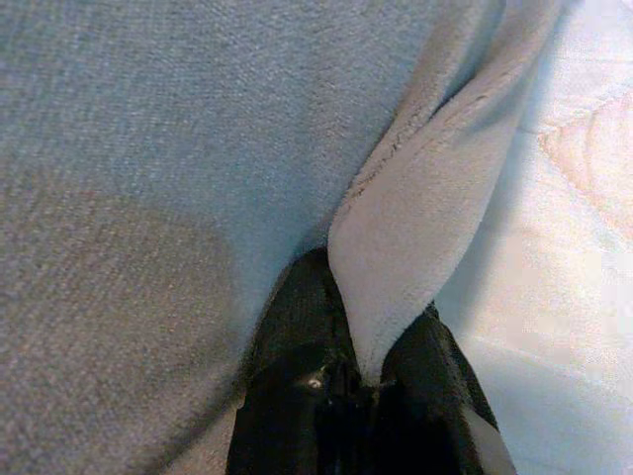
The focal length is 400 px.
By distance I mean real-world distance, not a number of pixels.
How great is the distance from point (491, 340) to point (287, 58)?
8.2cm

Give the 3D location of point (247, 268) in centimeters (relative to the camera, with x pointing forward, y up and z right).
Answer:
(7.3, -0.6, -1.2)

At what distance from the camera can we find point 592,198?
10.8 cm

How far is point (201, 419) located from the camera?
0.07 m

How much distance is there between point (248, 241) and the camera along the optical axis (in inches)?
2.81

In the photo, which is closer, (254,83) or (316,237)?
(254,83)

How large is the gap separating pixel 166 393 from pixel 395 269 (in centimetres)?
4.2

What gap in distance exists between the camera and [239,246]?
7.0 cm

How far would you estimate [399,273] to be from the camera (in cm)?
6.7

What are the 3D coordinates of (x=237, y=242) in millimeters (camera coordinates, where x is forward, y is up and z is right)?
(69, -1, -13)

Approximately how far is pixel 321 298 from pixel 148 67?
1.70 inches

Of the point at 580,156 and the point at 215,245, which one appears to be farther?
the point at 580,156

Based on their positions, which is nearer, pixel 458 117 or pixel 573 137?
pixel 458 117

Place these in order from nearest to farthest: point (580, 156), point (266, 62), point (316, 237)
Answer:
point (266, 62), point (316, 237), point (580, 156)

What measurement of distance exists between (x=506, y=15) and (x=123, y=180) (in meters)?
0.08

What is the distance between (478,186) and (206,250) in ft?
0.16

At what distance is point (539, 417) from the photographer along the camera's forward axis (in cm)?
9.5

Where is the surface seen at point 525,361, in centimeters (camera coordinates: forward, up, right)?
(9.9, -3.1, 5.2)

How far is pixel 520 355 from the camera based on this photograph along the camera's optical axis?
9.9 centimetres

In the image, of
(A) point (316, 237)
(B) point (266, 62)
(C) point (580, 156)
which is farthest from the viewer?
(C) point (580, 156)

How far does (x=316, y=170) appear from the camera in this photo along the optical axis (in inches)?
2.91

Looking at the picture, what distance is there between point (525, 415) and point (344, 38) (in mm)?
92

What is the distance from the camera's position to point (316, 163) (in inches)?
2.88
